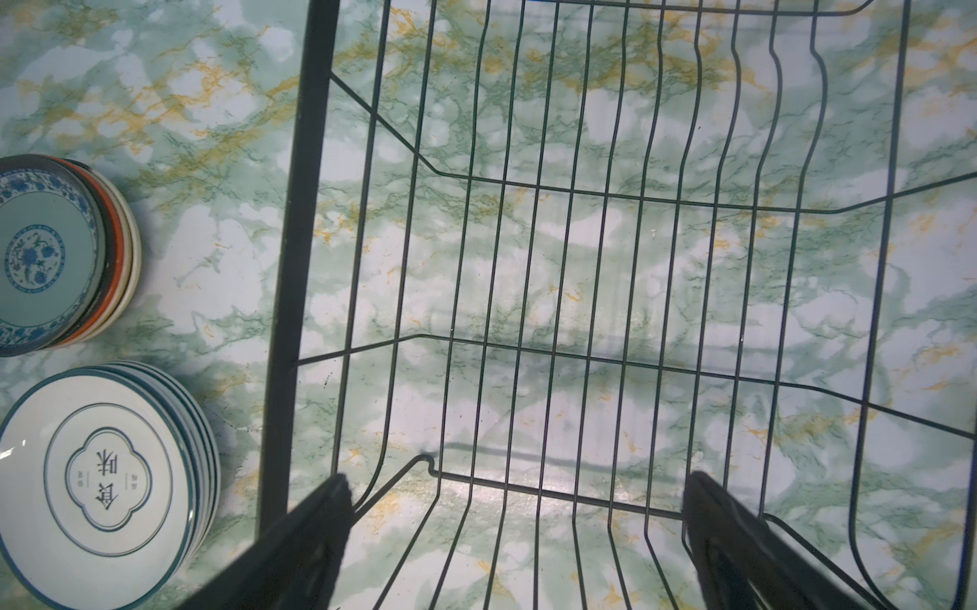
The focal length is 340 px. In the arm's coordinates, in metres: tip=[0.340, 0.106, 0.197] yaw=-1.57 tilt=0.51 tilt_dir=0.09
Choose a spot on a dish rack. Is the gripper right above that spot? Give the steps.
Dish rack: at (288, 264)
Going straight down, the gripper lands at: (521, 378)
Gap right in the picture ≈ -0.092 m
Gap up in the picture ≈ 0.065 m
Picture right, in the arm's axes = (cos(yaw), sin(yaw)) = (cos(-1.57), sin(-1.57)) = (0.001, -1.000)
Picture up, in the arm's axes = (-sin(yaw), cos(yaw)) = (1.000, 0.001)
Move = gap right × picture right + gap up × picture up = -0.092 × (0.001, -1.000) + 0.065 × (1.000, 0.001) = (0.065, 0.092) m
New position = tip + move = (0.340, 0.106) + (0.065, 0.092) = (0.405, 0.198) m
Length of the move = √(0.065² + 0.092²) = 0.113 m
Lined up (within 0.02 m)? 0.113 ≥ 0.02, so no
